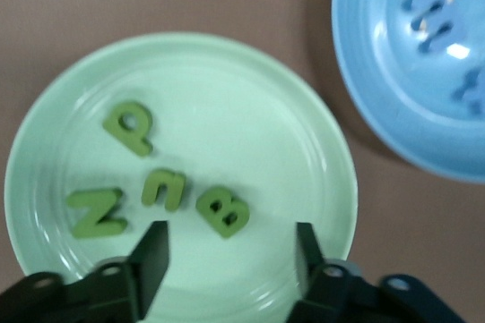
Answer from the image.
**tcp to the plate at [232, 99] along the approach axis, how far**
0.047 m

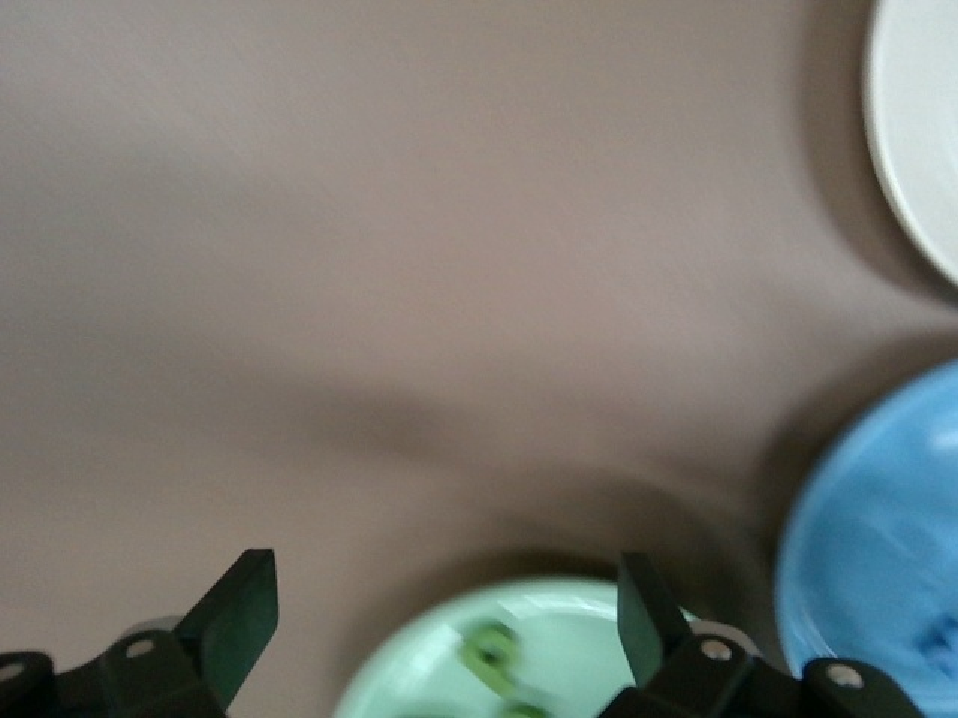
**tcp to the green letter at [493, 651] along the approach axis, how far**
0.092 m

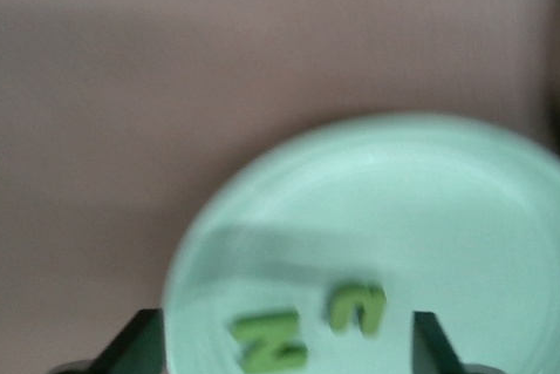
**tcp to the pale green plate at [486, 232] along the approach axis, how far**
0.037 m

